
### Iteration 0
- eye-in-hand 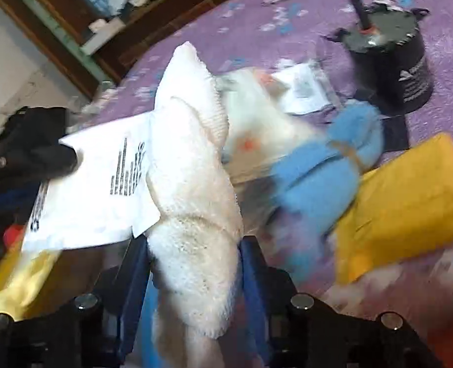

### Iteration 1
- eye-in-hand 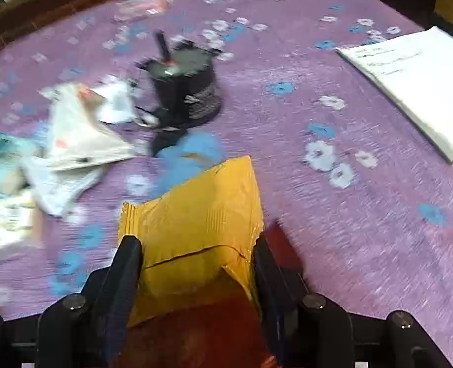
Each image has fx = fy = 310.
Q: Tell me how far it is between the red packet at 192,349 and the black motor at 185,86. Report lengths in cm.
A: 18.9 cm
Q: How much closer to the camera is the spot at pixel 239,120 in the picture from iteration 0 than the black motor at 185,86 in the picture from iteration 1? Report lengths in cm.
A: 3.5 cm
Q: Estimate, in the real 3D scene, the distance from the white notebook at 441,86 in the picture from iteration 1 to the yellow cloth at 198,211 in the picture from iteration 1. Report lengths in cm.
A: 27.1 cm
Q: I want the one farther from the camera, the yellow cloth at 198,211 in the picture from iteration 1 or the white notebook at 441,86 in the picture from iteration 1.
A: The white notebook
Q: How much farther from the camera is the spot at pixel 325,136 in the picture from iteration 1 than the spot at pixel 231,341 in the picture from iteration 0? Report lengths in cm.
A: 8.2 cm
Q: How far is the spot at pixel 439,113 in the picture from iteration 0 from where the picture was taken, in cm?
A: 15.8 cm
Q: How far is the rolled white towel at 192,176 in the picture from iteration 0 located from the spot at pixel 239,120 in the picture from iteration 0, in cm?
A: 9.4 cm
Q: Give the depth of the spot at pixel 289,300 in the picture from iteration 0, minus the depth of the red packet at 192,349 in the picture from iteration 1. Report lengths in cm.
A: -5.1 cm
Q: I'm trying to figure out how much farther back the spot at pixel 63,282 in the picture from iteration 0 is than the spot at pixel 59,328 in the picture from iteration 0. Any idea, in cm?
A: 16.5 cm
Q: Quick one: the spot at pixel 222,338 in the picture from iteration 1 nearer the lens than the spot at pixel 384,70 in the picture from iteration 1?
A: Yes
